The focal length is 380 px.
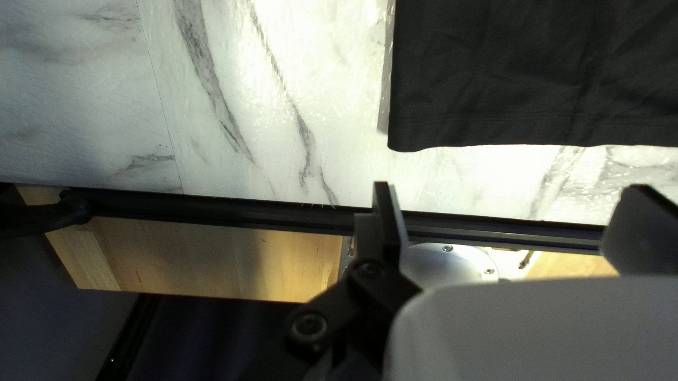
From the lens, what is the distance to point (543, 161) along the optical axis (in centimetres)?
29.2

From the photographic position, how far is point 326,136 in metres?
0.282

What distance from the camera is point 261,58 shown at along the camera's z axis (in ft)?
0.800

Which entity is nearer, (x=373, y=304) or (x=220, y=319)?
(x=373, y=304)

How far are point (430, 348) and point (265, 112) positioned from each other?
8.98 inches

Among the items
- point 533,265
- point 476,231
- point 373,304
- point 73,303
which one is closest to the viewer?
point 373,304

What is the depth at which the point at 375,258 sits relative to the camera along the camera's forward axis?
0.112 metres

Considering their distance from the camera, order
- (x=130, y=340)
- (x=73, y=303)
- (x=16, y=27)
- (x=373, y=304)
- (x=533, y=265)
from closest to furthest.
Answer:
1. (x=373, y=304)
2. (x=16, y=27)
3. (x=533, y=265)
4. (x=73, y=303)
5. (x=130, y=340)

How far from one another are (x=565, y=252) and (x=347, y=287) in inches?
12.04

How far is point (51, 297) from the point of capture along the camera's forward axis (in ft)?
1.433

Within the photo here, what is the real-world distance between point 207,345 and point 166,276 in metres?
0.266

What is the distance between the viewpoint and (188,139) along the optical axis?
0.285m

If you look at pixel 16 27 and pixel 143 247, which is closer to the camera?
pixel 16 27

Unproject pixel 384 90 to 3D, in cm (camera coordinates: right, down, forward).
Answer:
(3.0, -7.4, 25.7)

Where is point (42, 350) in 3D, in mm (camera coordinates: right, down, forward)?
(-334, 168, 435)

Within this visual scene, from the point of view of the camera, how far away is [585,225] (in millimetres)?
337

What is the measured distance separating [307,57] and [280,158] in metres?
0.082

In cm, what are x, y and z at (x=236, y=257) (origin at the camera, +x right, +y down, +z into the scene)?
(-10.3, 5.6, 38.9)

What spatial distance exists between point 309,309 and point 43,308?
46.4 centimetres

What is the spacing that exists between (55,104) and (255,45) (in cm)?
15.1

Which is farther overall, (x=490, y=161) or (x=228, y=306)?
(x=228, y=306)

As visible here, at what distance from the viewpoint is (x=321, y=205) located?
328mm

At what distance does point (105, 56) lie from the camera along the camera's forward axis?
0.804 feet
